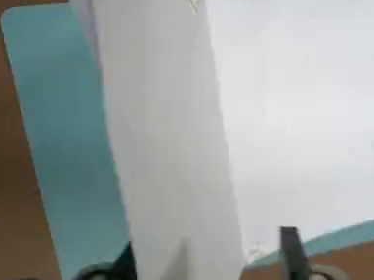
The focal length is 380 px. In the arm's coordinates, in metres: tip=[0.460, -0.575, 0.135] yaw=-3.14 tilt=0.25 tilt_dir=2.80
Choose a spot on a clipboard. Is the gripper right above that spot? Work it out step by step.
Clipboard: pixel (61, 136)
Where the gripper would land: (199, 184)
Error right in the image: about -0.088 m
Error up in the image: about 0.017 m
Image right, in the arm's axes = (cos(yaw), sin(yaw)) = (cos(-3.14), sin(-3.14)) = (-1.000, -0.002)
Image up, in the arm's axes = (-sin(yaw), cos(yaw)) = (0.002, -1.000)
Move = error right * image right + error up * image up = -0.088 * (-1.000, -0.002) + 0.017 * (0.002, -1.000) = (0.088, -0.017) m
Goal = tip + move = (0.460, -0.575) + (0.088, -0.017) = (0.548, -0.592) m
Distance to move = sqrt(0.088^2 + (-0.017)^2) = 0.090 m
Lined up (within 0.02 m)? 0.090 >= 0.02, so no
